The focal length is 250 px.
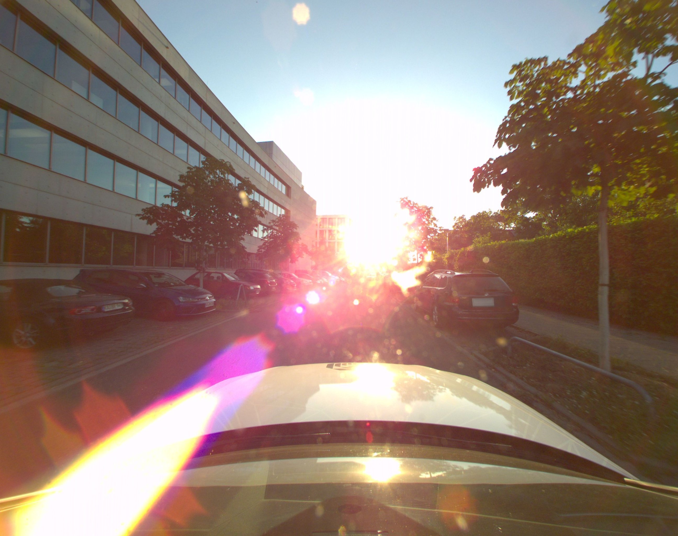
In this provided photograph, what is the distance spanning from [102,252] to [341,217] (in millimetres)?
51655

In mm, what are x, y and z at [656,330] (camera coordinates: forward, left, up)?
(5693, -7012, -1419)

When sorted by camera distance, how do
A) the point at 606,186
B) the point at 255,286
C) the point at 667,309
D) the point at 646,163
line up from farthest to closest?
the point at 255,286
the point at 667,309
the point at 606,186
the point at 646,163

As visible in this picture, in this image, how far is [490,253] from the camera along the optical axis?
38.5ft

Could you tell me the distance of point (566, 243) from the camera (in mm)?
7574

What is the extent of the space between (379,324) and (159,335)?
543 cm

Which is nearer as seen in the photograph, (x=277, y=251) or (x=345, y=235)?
(x=277, y=251)

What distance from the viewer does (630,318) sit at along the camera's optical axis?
6.08 m

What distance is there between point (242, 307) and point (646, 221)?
11.7m

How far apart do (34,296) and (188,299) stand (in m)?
3.12

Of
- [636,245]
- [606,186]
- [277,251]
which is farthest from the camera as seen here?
[277,251]

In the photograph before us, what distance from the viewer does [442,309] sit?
20.2ft

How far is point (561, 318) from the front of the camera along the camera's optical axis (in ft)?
23.9

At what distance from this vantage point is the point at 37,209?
30.2 feet

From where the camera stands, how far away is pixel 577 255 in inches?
280

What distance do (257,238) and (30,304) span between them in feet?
77.0

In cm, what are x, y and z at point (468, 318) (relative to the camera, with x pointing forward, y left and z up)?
(561, -277, -113)

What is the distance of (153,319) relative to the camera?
759 centimetres

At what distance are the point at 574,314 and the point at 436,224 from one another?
6.60 m

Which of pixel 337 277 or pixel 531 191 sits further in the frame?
pixel 337 277

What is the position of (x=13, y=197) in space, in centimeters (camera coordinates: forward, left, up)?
(854, 1112, 229)

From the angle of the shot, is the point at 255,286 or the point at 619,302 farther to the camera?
the point at 255,286

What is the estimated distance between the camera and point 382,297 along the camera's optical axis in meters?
14.8
